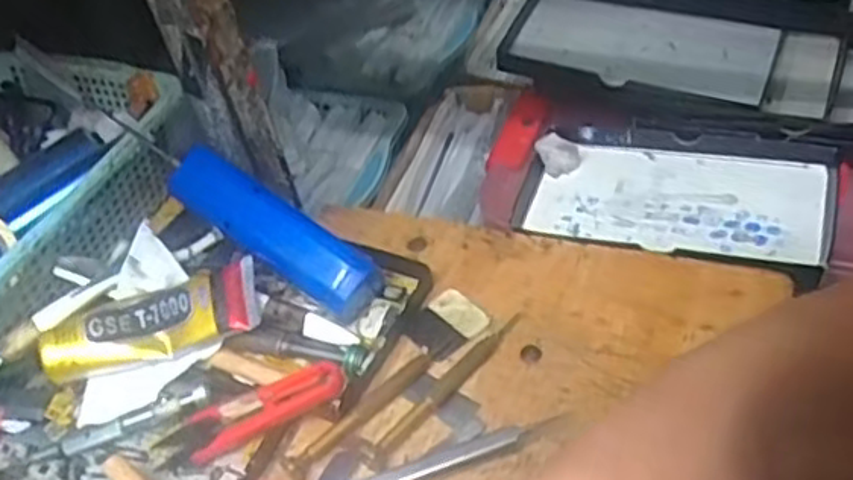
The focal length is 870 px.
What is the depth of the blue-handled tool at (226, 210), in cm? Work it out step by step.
Opposite edges: (99, 107), (368, 305)
Real size parallel to the image plane ≈ 19.1 cm
Size in the image = sqrt((368 - 99)^2 + (305 - 107)^2) = 334 px
Depth = focal length * real size / size in the image = 870 * 19.1 / 334 = 49.8 cm
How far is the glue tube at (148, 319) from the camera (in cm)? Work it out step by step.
Opposite edges: (40, 365), (256, 293)
Real size parallel to the image plane ≈ 12.4 cm
Size in the image = sqrt((256 - 40)^2 + (365 - 293)^2) = 228 px
Depth = focal length * real size / size in the image = 870 * 12.4 / 228 = 47.3 cm
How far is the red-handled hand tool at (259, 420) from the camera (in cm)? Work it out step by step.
Opposite edges: (157, 467), (344, 372)
Real size parallel to the image plane ≈ 10.5 cm
Size in the image = sqrt((344 - 157)^2 + (467 - 372)^2) = 210 px
Depth = focal length * real size / size in the image = 870 * 10.5 / 210 = 43.5 cm
